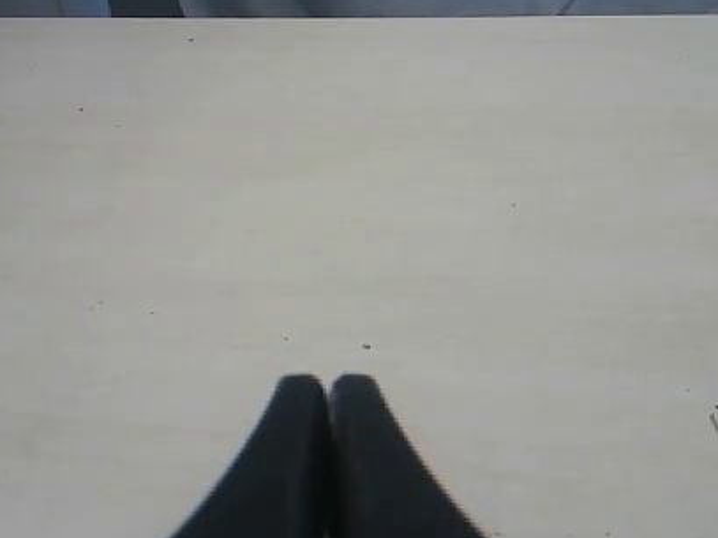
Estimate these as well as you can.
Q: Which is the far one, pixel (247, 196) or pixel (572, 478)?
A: pixel (247, 196)
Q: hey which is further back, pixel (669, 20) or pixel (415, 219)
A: pixel (669, 20)
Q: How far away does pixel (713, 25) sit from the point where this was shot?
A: 0.640m
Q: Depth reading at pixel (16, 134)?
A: 0.531m
